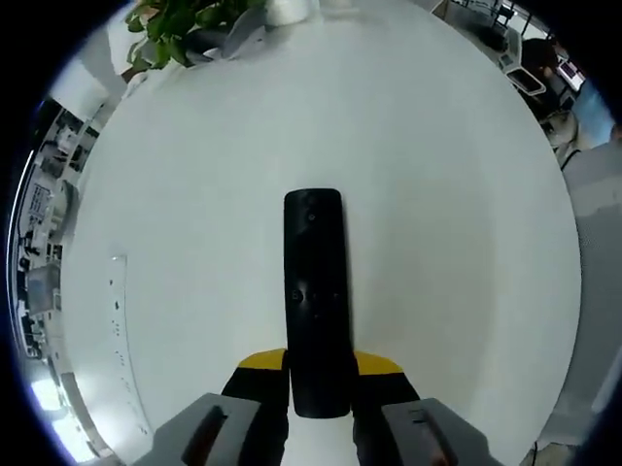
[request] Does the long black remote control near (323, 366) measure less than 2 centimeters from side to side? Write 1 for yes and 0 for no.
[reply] 0
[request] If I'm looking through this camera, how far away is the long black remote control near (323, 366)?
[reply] around 3.9 inches
